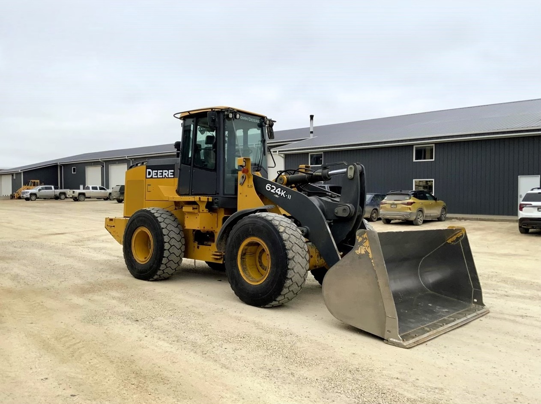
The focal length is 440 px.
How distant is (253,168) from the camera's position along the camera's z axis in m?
7.23

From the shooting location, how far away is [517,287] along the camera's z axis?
23.6 feet

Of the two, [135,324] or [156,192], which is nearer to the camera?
[135,324]

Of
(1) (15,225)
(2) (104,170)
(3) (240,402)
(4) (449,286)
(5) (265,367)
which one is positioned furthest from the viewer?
(2) (104,170)

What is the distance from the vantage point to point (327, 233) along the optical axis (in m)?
5.60

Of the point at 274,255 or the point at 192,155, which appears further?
the point at 192,155

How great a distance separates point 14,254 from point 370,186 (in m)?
19.2

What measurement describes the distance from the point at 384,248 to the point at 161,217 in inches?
149

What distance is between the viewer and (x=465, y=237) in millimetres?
6016

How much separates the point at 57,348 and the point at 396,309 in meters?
3.66

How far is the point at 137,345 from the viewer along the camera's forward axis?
14.5 ft

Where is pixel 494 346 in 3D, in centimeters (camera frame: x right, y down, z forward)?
(230, 148, 448)

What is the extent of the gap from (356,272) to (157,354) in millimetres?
2190

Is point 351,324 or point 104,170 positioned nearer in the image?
point 351,324

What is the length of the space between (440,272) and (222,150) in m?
3.68

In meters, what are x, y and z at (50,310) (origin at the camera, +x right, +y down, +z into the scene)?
(-2.84, 1.40, 5.62)

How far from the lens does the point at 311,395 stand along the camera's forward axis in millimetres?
3385

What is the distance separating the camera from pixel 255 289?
18.6ft

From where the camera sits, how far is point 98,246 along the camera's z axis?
1195 cm

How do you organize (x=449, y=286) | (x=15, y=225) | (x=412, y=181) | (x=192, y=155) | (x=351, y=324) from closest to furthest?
(x=351, y=324)
(x=449, y=286)
(x=192, y=155)
(x=15, y=225)
(x=412, y=181)

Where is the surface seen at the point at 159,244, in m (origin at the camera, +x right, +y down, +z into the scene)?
(-1.81, 0.69, 7.10)

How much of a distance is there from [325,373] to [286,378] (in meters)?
0.35

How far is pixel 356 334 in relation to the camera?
187 inches
